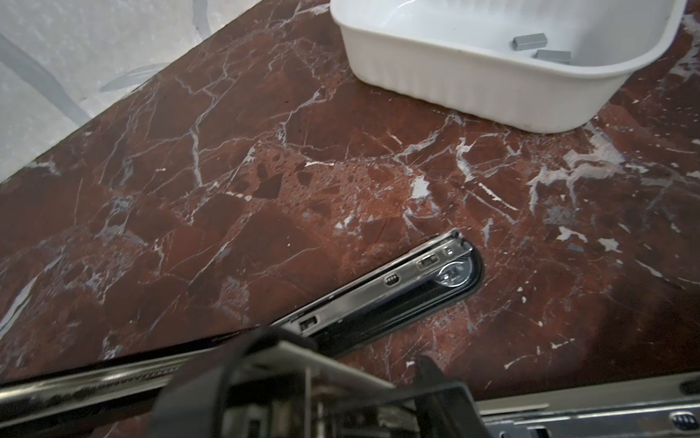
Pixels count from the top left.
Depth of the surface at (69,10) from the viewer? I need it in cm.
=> 30.6 cm
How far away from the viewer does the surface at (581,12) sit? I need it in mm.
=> 271 mm
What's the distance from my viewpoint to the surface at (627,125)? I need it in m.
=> 0.235 m
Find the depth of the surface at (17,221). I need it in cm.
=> 28.1 cm
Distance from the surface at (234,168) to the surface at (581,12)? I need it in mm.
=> 349 mm
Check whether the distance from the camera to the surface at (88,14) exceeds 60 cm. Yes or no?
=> No
